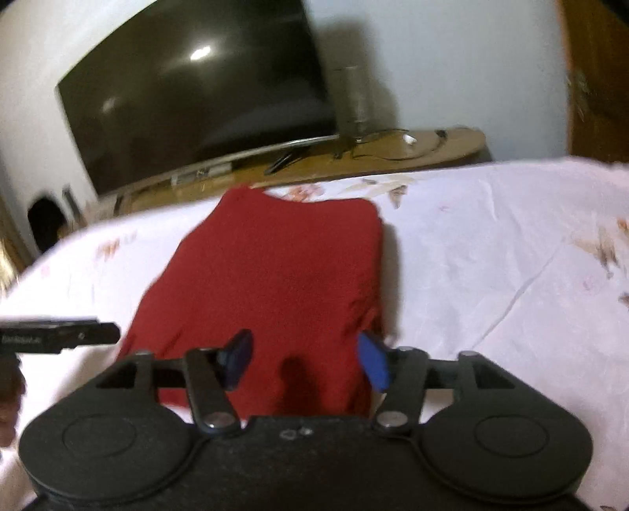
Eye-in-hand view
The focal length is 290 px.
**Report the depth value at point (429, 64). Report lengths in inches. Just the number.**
30.9

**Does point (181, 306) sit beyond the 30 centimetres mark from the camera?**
no

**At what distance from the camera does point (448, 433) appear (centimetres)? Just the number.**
4.8

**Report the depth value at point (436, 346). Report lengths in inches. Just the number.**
7.3

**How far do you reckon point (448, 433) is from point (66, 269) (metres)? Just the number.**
0.686

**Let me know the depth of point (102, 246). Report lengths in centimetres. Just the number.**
49.8

